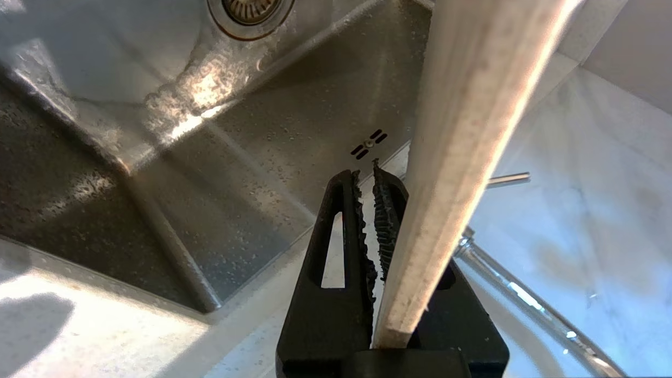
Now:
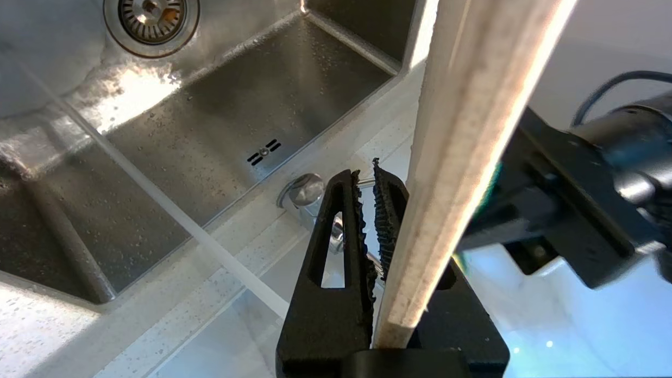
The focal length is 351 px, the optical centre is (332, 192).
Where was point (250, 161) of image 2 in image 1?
[354, 154]
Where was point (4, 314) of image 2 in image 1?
[132, 333]
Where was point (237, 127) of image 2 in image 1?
[337, 116]
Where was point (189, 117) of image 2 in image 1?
[284, 106]
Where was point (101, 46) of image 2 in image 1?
[200, 28]
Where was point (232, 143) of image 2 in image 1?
[332, 134]
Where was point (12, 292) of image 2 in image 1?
[141, 309]
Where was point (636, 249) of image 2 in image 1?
out of view
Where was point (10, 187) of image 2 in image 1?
[109, 181]
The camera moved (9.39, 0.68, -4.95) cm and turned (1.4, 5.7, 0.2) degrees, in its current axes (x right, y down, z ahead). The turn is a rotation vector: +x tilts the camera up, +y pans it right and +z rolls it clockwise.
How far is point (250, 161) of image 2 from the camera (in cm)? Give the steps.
Match in image 1: (354, 154)
Lens distortion: small
With the camera's turn undone = (354, 154) rotated by (-1.4, -5.7, -0.2) degrees = (319, 163)
Disparity in x = 319 - 250 = 69 px
Pixels from centre = 319 - 332 = -13 px
Depth = (focal length * move right - pixels from centre * move ahead) / disparity = (351 * 9.39 - (-13) * (-4.95)) / 69 = (3295.89 - 64.35) / 69 = 3231.54 / 69 = 46.8 cm
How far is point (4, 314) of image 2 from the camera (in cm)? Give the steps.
Match in image 1: (132, 333)
Lens distortion: small
With the camera's turn undone = (132, 333) rotated by (-1.4, -5.7, -0.2) degrees = (81, 354)
Disparity in x = 81 - 4 = 77 px
Pixels from centre = 81 - 332 = -251 px
Depth = (focal length * move right - pixels from centre * move ahead) / disparity = (351 * 9.39 - (-251) * (-4.95)) / 77 = (3295.89 - 1242.45) / 77 = 2053.44 / 77 = 26.7 cm
